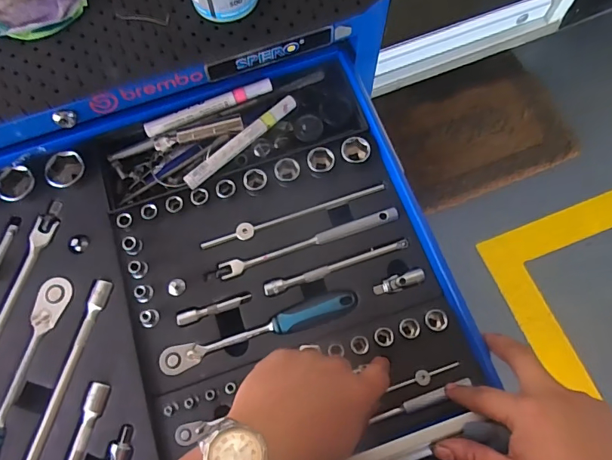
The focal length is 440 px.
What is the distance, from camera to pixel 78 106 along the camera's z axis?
1.354 ft

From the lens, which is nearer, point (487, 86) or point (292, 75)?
point (292, 75)

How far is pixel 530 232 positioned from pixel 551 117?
0.377 metres

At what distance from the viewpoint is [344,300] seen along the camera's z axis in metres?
0.415

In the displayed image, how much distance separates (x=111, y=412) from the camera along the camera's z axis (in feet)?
1.254

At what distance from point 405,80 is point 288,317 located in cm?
128.7

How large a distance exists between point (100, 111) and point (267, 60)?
17.1 cm

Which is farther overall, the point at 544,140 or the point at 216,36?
the point at 544,140

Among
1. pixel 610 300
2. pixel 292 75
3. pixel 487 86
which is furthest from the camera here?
pixel 487 86

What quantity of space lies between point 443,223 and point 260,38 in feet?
3.437

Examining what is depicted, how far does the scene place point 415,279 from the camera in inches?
16.51

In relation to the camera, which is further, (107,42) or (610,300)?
(610,300)

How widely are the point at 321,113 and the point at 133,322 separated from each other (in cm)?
28.6

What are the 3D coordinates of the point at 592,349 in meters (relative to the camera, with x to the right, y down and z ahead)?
(0.842, 0.353, 1.302)

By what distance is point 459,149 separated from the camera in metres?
1.425

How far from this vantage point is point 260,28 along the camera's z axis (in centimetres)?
42.2

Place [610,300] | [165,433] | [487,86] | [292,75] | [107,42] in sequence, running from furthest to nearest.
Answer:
[487,86] → [610,300] → [292,75] → [107,42] → [165,433]

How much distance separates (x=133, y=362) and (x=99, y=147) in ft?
0.740

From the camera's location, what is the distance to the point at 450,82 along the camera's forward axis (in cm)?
151.0

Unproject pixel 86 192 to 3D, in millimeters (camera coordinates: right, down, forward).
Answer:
(-229, -39, 452)

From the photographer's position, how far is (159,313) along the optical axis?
0.413 metres

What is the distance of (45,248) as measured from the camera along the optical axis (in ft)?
1.435

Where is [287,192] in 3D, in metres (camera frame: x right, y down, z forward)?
(-0.020, -0.038, 0.454)
